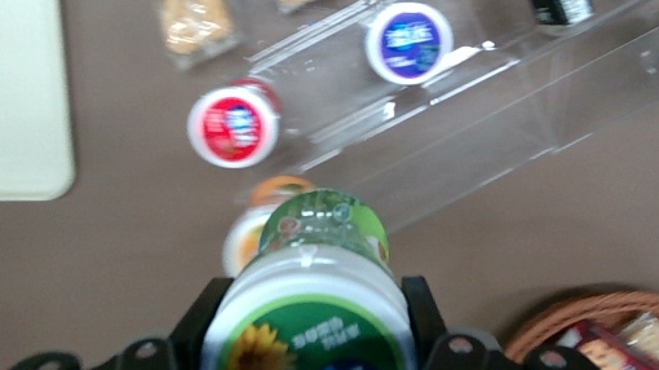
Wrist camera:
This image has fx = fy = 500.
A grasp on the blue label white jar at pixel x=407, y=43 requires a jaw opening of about 0.058 meters.
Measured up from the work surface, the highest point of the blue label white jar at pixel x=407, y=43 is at 0.169 meters.
